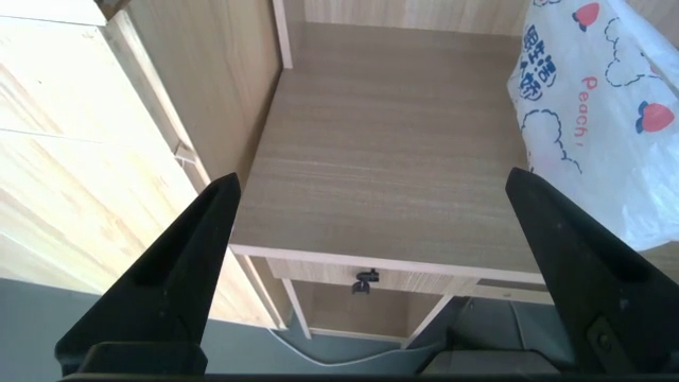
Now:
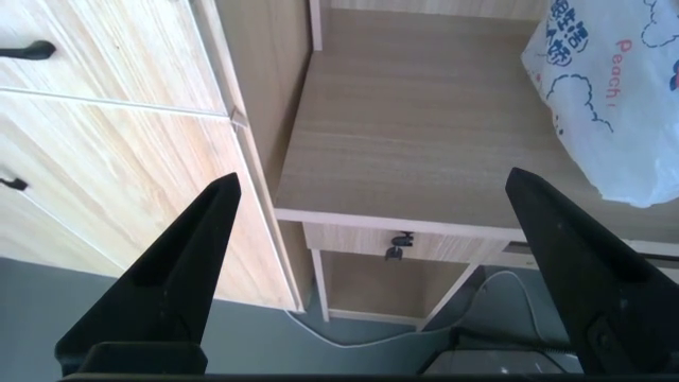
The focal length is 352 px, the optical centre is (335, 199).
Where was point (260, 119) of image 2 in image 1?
[215, 148]
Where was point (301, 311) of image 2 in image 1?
[283, 328]
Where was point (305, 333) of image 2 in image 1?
[288, 351]
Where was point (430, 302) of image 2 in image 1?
[412, 323]
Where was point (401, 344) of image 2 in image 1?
[384, 363]
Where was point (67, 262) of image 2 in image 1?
[40, 278]
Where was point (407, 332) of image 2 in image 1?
[392, 350]
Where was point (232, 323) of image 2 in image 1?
[212, 340]
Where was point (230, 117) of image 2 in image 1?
[174, 152]
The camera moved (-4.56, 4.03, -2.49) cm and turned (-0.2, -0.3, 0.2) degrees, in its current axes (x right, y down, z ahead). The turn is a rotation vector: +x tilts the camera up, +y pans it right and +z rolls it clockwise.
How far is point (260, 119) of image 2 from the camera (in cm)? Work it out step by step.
In image 1: (215, 148)
Lens distortion: small
Without the rotation = (215, 148) rotated by (0.2, 0.3, -0.2) degrees = (217, 147)
Disparity in x = 217 - 260 = -43 px
Pixels from centre = 217 - 335 = -118 px
Depth = (focal length · move right - pixels from centre · move ahead) / disparity = (352 · (-4.56) - (-118) · (-2.49)) / (-43) = (-1605.12 - 293.82) / (-43) = -1898.94 / (-43) = 44.2 cm
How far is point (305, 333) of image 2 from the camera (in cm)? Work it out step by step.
In image 1: (288, 351)
Lens distortion: small
Without the rotation = (288, 351) rotated by (0.2, 0.3, -0.2) degrees = (290, 350)
Disparity in y = 350 - 333 = 17 px
Pixels from centre = 350 - 199 = 151 px
Depth = (focal length · move down - pixels from centre · move ahead) / disparity = (352 · 4.03 - 151 · (-2.49)) / 17 = (1418.56 - (-375.99)) / 17 = 1794.55 / 17 = 105.6 cm
